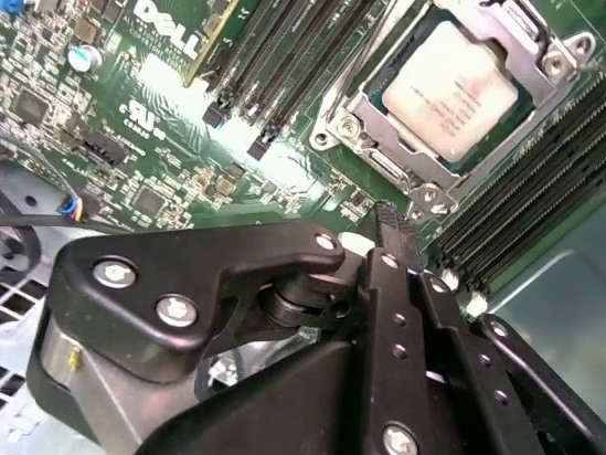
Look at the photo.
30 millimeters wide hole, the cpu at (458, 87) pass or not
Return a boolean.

False

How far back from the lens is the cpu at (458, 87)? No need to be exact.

About 170 millimeters.

